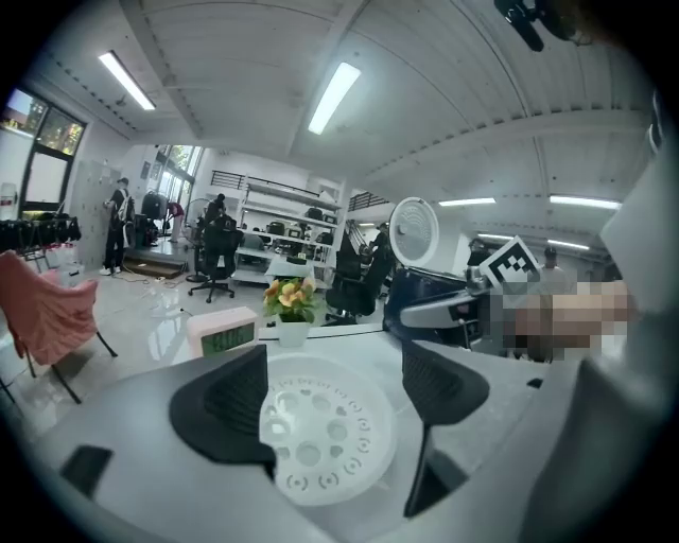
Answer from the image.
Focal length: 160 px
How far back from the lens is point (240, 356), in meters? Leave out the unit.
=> 0.061
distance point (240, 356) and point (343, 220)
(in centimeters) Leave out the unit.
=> 366.9
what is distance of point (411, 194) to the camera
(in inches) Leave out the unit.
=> 155.4
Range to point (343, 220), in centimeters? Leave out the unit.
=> 354.5
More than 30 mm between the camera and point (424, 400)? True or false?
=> true
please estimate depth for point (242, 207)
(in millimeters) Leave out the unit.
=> 2492
